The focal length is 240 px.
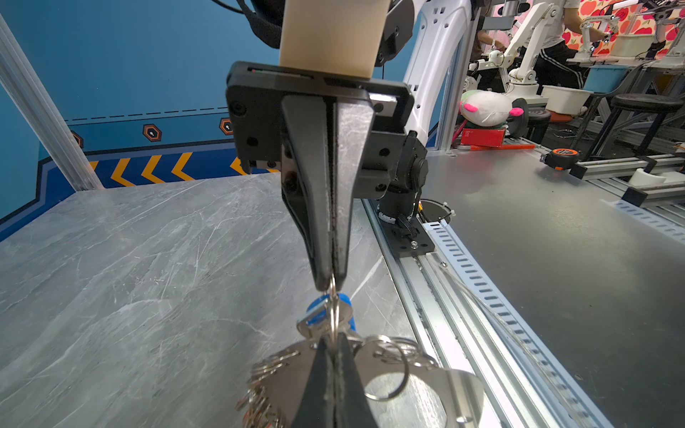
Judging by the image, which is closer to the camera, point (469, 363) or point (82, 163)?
point (469, 363)

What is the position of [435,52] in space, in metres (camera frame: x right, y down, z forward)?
(0.147, -0.213, 0.347)

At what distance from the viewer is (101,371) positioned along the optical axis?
261 mm

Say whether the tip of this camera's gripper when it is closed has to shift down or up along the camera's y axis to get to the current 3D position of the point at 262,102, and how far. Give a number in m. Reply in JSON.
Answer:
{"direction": "up", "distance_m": 0.100}

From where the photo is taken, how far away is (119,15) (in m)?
0.51

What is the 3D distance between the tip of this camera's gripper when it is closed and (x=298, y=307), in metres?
0.23

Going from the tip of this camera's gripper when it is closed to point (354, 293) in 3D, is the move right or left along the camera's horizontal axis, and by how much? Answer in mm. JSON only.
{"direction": "right", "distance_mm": 28}

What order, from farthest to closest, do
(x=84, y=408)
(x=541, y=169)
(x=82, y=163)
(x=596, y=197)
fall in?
1. (x=82, y=163)
2. (x=541, y=169)
3. (x=596, y=197)
4. (x=84, y=408)

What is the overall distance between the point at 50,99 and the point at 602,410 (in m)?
1.07

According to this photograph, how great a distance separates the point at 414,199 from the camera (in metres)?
0.41

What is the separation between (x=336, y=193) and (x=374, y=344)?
0.06m

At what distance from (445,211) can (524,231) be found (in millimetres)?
128

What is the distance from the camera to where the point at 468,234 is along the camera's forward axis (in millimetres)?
414

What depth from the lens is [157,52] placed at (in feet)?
1.81

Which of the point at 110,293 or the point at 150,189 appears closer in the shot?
the point at 110,293

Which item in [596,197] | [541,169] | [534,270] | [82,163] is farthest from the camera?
[82,163]

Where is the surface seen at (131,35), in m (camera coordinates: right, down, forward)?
(-0.449, -0.362, 0.530)

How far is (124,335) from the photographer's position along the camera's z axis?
293 millimetres

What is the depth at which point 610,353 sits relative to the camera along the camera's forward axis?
0.834 feet

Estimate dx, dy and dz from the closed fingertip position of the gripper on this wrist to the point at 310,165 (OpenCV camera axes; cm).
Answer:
(-0.9, -6.9, 1.0)

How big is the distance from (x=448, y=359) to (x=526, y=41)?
1282mm

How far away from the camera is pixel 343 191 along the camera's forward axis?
0.10 metres

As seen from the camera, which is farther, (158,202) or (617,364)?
(158,202)

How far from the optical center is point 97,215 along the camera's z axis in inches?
20.33

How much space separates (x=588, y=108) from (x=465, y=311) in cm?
301.6

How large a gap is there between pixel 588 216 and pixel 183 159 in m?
0.93

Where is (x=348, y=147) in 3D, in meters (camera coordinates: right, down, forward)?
(0.007, -0.026, 0.108)
